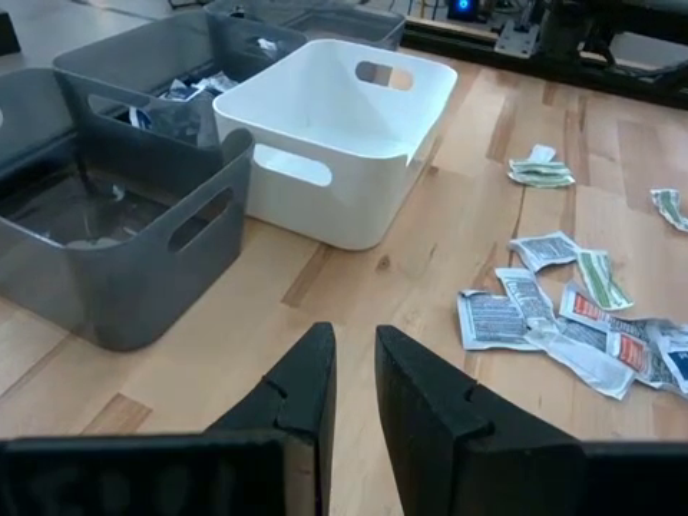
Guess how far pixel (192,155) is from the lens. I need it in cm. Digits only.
32.1
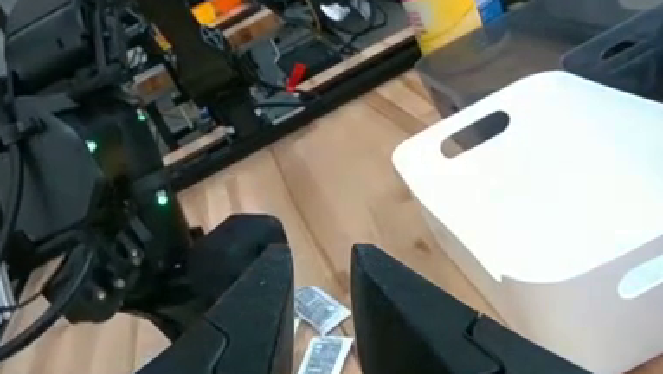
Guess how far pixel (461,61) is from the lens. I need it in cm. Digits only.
57.0
